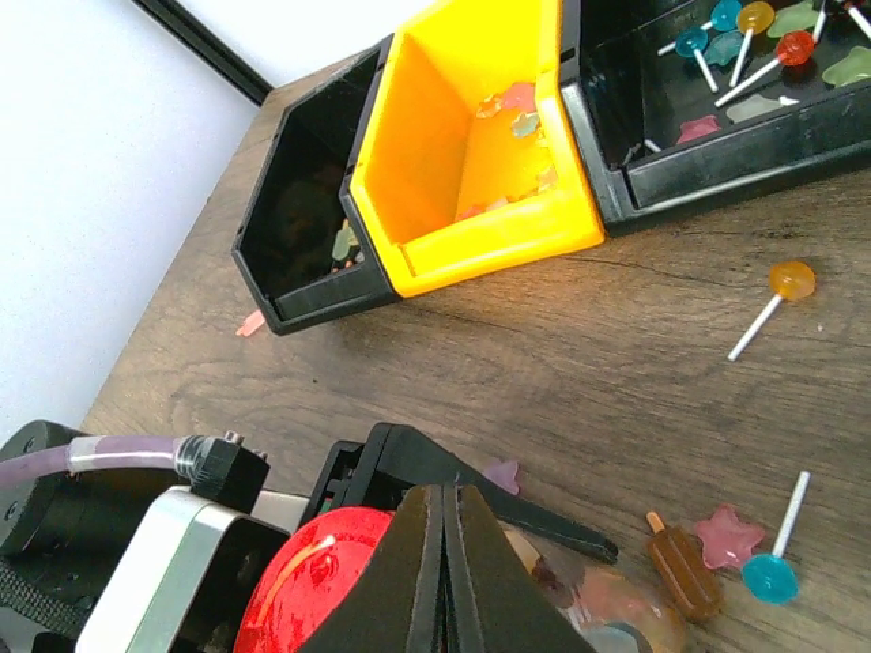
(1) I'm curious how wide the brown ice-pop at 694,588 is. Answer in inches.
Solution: 0.6in.
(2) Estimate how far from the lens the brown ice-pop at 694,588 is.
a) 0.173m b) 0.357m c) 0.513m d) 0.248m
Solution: a) 0.173m
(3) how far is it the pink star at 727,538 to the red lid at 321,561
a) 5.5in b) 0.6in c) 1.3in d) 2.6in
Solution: a) 5.5in
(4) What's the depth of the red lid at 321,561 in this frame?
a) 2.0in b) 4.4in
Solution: b) 4.4in
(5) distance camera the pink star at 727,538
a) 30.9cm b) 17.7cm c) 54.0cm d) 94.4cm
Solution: b) 17.7cm
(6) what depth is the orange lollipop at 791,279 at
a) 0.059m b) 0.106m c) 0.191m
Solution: c) 0.191m
